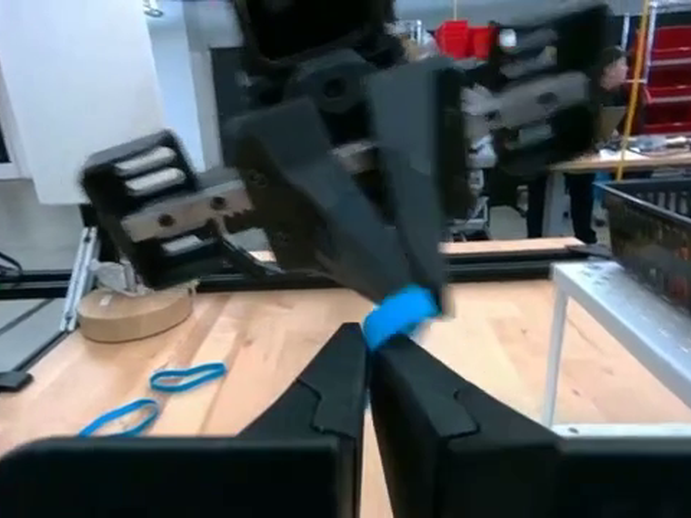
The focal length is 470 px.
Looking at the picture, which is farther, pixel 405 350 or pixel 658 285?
pixel 658 285

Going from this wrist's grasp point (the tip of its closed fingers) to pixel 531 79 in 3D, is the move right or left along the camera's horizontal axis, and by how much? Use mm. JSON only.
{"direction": "right", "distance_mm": 64}

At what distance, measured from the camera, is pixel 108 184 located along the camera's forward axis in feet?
0.52

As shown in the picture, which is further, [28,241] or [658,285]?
[28,241]

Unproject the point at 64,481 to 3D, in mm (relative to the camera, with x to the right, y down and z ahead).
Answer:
(-22, 17, 34)

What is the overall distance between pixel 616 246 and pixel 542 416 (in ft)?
0.48

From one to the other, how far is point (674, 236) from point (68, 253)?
3568 millimetres

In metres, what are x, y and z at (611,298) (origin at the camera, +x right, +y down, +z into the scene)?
(0.154, 0.023, 0.278)

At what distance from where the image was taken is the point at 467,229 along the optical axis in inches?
91.75

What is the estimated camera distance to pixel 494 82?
173 millimetres

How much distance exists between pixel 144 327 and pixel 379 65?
0.48m

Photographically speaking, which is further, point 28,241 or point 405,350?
point 28,241

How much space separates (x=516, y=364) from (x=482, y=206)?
1.95 m

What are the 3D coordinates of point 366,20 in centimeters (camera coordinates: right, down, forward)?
(0.7, -8.5, 16.7)

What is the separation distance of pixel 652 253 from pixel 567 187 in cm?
249.8

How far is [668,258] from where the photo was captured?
0.26m

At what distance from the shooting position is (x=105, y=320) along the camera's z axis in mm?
539

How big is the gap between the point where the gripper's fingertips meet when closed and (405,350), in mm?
22

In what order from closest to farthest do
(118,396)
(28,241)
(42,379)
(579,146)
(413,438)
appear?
(413,438) → (579,146) → (118,396) → (42,379) → (28,241)

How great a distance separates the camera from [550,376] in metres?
0.35

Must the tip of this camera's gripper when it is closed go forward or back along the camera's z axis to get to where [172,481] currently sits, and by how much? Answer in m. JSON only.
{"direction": "back", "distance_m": 0.075}

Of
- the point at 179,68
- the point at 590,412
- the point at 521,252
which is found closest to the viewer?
the point at 590,412

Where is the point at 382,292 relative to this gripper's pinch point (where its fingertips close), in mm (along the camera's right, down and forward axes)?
(5, -11, 2)

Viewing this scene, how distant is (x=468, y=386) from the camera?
0.242 feet

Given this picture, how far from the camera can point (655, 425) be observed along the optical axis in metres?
0.37

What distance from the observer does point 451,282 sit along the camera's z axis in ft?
2.19

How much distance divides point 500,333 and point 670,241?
0.29 meters
